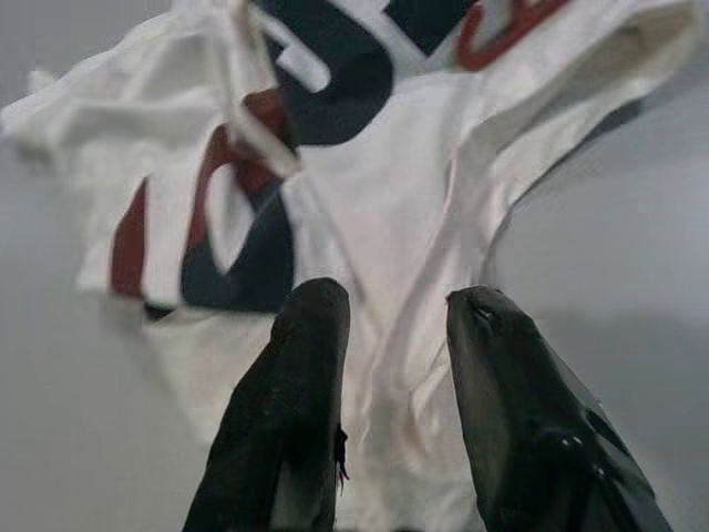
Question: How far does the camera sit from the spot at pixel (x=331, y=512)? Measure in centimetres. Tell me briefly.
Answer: 7.5 cm or so.

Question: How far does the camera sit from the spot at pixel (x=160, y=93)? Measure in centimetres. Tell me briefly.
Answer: 23.9 cm or so.

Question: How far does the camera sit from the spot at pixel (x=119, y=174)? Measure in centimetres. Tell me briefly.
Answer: 25.1 cm or so.

